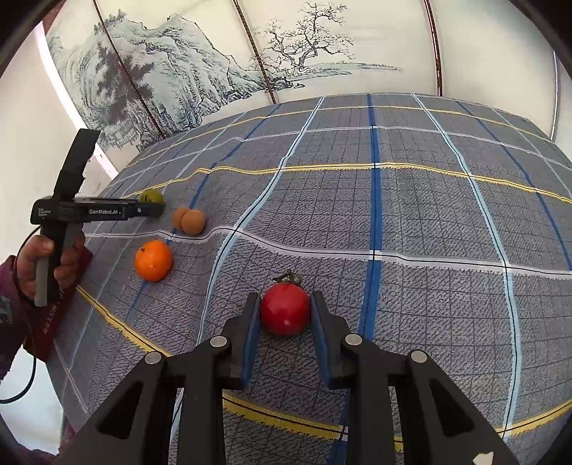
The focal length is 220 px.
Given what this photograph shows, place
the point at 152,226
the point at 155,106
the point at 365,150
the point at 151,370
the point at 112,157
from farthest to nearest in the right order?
1. the point at 112,157
2. the point at 155,106
3. the point at 152,226
4. the point at 365,150
5. the point at 151,370

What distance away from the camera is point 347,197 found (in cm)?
18.0

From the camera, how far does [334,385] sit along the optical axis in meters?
0.06

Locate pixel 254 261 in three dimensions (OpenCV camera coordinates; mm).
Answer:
(-20, 12, 149)

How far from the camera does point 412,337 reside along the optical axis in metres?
0.10

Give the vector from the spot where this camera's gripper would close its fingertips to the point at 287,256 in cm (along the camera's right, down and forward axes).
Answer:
(0.1, -2.7, 2.7)

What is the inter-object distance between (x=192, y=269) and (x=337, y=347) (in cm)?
14.4

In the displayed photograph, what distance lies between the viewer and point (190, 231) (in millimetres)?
200

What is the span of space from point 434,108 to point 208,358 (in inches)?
18.14

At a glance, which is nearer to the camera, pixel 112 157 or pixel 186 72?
pixel 186 72

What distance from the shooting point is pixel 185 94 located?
0.58 metres

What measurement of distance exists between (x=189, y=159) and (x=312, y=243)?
336mm

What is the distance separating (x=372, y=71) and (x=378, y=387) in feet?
2.10

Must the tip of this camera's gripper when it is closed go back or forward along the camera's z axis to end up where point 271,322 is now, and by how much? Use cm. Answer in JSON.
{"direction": "back", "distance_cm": 2.2}

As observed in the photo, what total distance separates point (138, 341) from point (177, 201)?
182 millimetres

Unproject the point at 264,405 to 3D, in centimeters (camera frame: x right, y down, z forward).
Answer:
(-1.0, 8.5, 9.3)

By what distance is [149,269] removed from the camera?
166 mm

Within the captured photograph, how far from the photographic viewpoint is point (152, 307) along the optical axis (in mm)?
161

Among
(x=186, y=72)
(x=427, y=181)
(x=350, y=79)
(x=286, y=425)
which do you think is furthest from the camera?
(x=186, y=72)

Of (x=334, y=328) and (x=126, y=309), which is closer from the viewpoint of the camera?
(x=334, y=328)

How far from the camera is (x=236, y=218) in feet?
0.57

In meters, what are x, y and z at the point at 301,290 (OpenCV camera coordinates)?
(0.010, 0.025, 0.116)

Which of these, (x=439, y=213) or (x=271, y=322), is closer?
(x=271, y=322)

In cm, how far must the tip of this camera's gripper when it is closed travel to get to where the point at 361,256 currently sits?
5.8

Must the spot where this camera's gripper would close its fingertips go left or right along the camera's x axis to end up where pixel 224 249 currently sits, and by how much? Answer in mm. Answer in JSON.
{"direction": "left", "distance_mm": 43}

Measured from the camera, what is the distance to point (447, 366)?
7.8 cm

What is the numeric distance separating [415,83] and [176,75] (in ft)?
2.43
